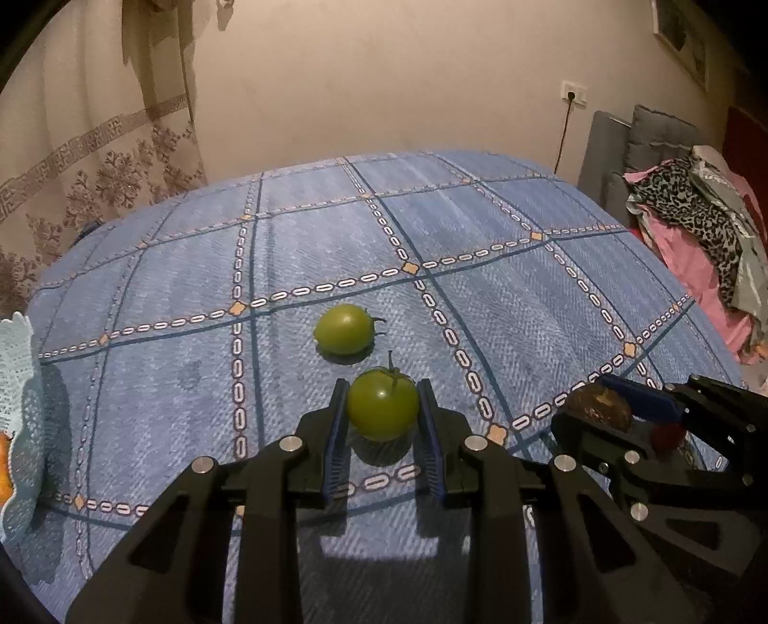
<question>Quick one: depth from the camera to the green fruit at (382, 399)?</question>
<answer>10.2 cm</answer>
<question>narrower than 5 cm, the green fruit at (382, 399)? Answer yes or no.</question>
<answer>Yes</answer>
